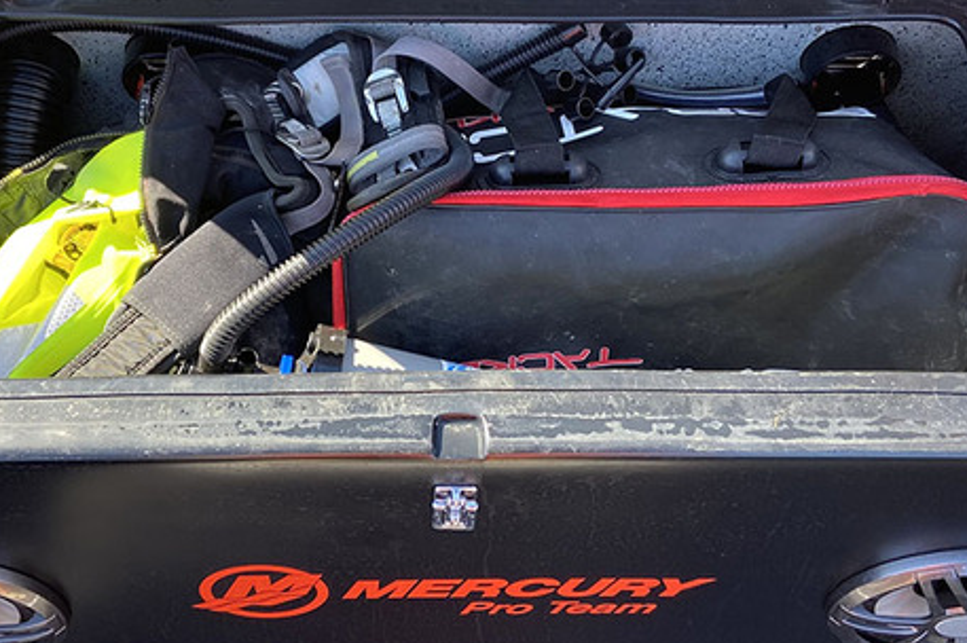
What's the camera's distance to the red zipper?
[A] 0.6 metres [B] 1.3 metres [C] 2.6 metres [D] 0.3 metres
B
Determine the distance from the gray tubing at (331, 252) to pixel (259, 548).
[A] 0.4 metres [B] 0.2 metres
B
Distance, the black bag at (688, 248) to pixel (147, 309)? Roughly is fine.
0.4 metres
